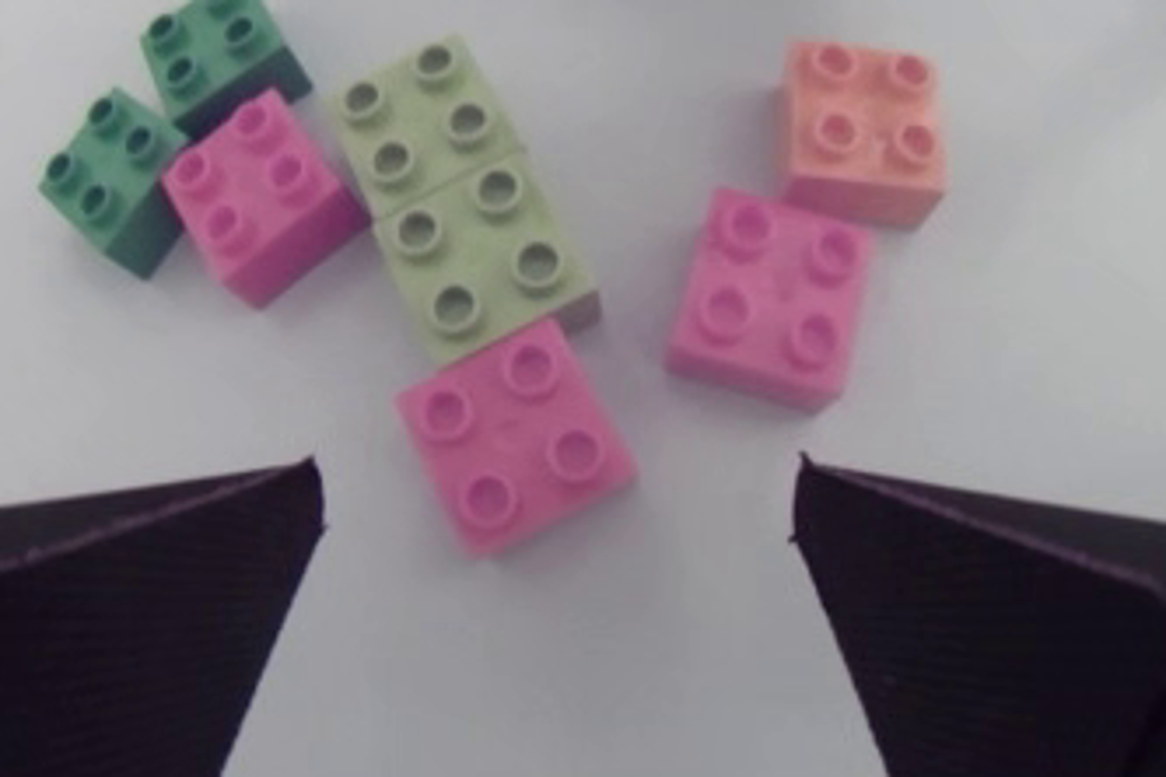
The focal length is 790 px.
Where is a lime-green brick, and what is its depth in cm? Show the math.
Location: (484, 264)
Edge pixels: (409, 305), (557, 235)
Size in pixels = √((557 - 409)² + (305 - 235)²) = 164 px
True size ≈ 2.9 cm
Distance from the camera = focal length × true size / size in pixels = 790 × 2.9 / 164 = 14.0 cm
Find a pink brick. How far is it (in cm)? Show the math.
Location: (523, 453)
Edge pixels: (471, 354), (556, 519)
Size in pixels = √((556 - 471)² + (519 - 354)²) = 186 px
True size ≈ 3.1 cm
Distance from the camera = focal length × true size / size in pixels = 790 × 3.1 / 186 = 13.2 cm
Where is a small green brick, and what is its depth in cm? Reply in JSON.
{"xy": [103, 176], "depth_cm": 15.5}
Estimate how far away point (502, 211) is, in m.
0.139
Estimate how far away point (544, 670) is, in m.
0.133
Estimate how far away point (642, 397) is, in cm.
14.9
